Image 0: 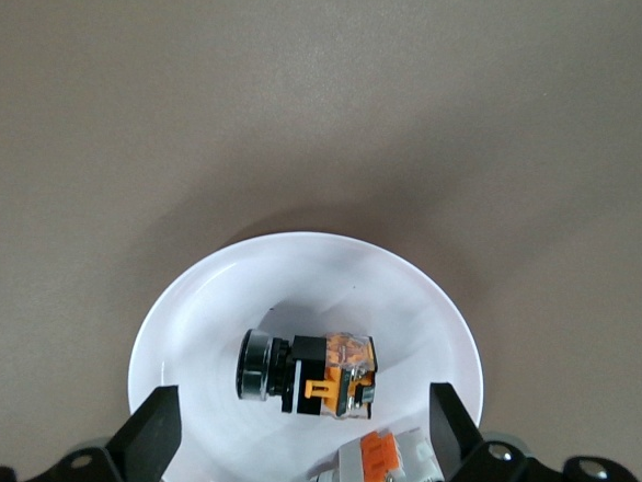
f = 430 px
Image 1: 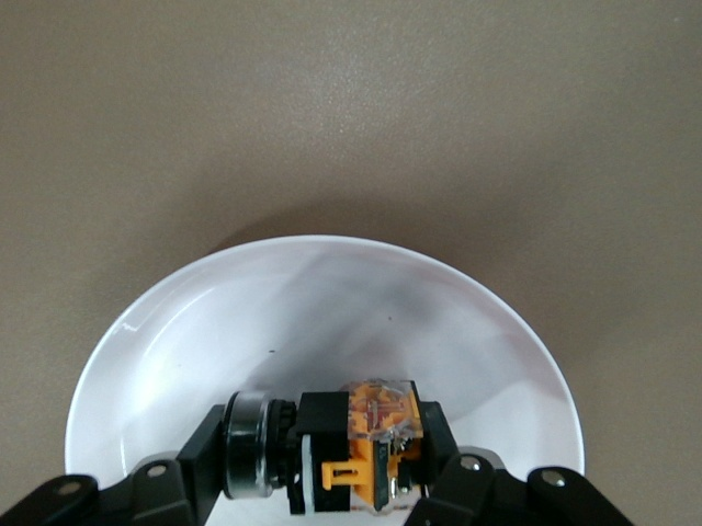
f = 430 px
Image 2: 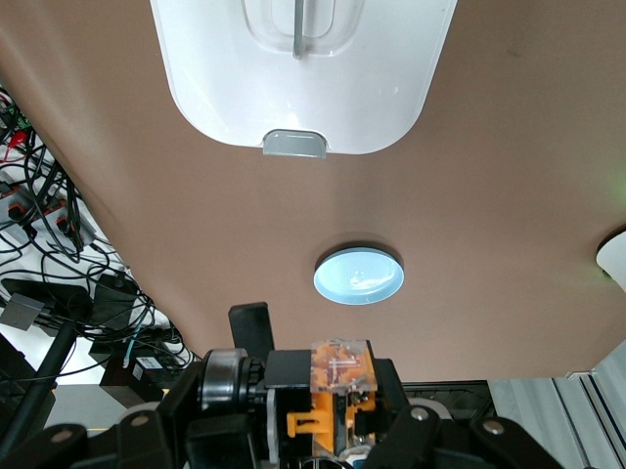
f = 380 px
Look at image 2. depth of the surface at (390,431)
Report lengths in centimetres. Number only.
10.2
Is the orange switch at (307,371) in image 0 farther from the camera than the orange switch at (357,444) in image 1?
yes
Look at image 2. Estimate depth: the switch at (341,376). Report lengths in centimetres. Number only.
13.7
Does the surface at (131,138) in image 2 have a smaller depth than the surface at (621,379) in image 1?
no
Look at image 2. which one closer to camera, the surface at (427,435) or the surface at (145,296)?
surface at (427,435)
